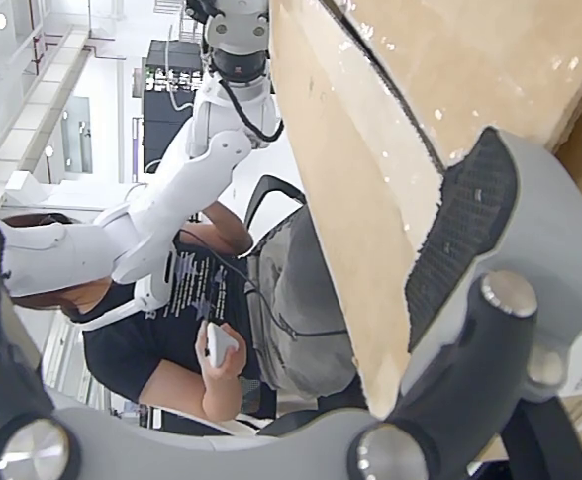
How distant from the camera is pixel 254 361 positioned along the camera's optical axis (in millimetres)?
985

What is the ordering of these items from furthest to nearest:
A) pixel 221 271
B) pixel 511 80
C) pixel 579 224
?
1. pixel 221 271
2. pixel 511 80
3. pixel 579 224

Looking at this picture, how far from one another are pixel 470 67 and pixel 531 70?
2.1 centimetres

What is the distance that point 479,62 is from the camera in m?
0.112

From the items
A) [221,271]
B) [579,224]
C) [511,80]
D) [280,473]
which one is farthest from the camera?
[221,271]

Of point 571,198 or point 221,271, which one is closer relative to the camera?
point 571,198

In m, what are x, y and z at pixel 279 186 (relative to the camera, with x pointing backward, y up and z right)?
(-1.091, 0.121, -0.037)

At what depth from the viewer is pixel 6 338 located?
72mm

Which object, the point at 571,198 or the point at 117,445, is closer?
the point at 117,445

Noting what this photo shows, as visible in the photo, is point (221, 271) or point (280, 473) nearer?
point (280, 473)

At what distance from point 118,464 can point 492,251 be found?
62 millimetres

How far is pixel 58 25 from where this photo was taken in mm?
6106

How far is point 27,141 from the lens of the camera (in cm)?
574.9

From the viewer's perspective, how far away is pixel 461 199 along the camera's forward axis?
0.093 metres

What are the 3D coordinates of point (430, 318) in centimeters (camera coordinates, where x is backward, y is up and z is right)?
(-8.7, -1.3, 2.3)

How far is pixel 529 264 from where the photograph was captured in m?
0.081

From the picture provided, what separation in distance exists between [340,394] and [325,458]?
3.048 feet

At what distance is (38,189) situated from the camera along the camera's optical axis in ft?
18.475

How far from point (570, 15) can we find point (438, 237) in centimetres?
4.8

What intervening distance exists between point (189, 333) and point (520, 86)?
0.906m

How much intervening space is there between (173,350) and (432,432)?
3.030ft

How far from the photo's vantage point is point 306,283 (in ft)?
2.690

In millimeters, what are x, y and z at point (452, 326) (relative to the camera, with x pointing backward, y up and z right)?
(-80, -13, 24)
